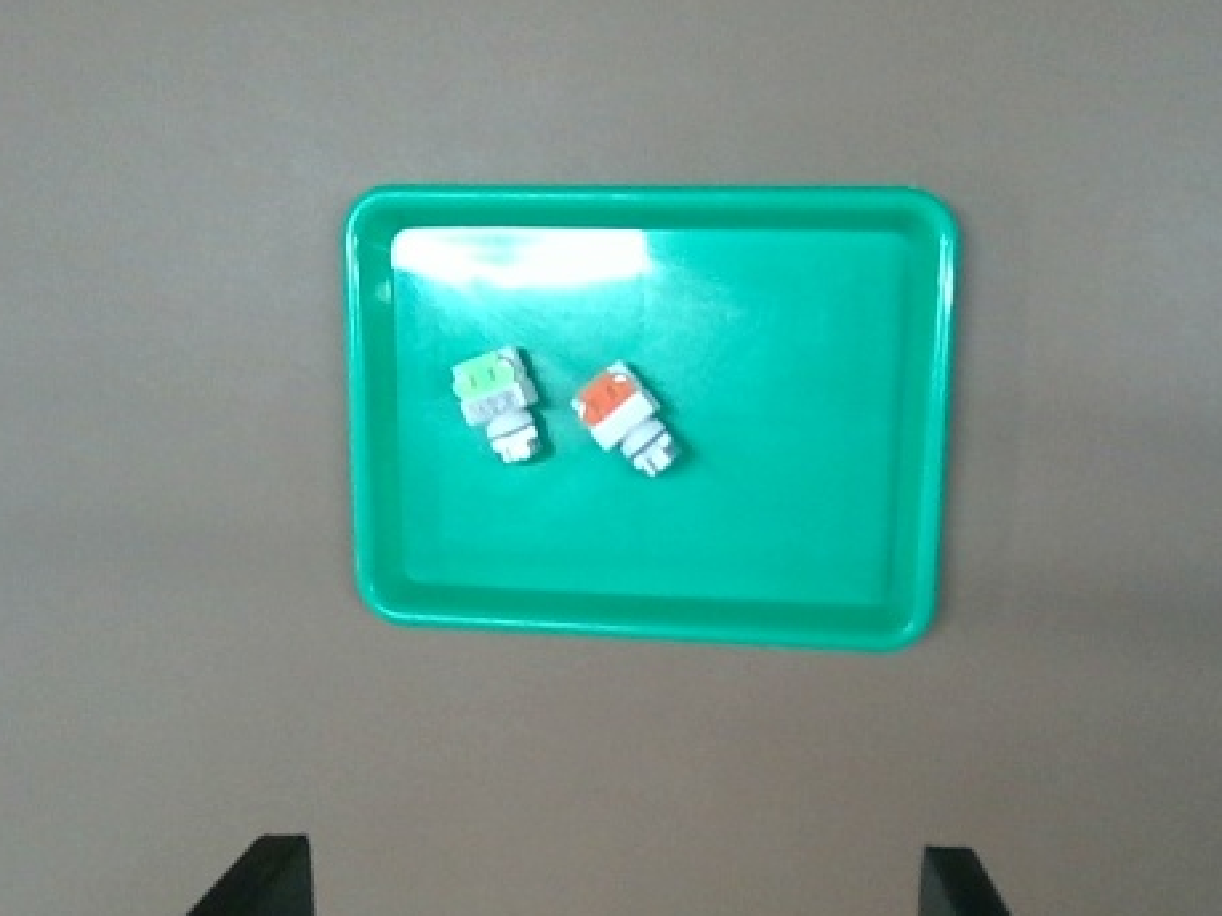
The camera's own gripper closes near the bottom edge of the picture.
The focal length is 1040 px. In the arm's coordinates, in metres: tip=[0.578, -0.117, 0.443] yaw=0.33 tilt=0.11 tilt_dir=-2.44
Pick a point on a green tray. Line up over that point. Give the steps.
Green tray: at (754, 533)
Going straight down, the gripper lands at: (746, 523)
Error right in the picture ≈ 0.005 m
Error up in the picture ≈ -0.006 m
Picture right, in the arm's axes = (cos(yaw), sin(yaw)) = (cos(0.33), sin(0.33)) = (0.946, 0.324)
Picture up, in the arm's axes = (-sin(yaw), cos(yaw)) = (-0.324, 0.946)
Move = error right × picture right + error up × picture up = 0.005 × (0.946, 0.324) + (-0.006) × (-0.324, 0.946) = (0.007, -0.004) m
Target = tip + move = (0.578, -0.117) + (0.007, -0.004) = (0.585, -0.121) m
Length of the move = √(0.007² + (-0.004)²) = 0.008 m
Lined up before the move (within 0.02 m)? 0.008 < 0.02, so yes
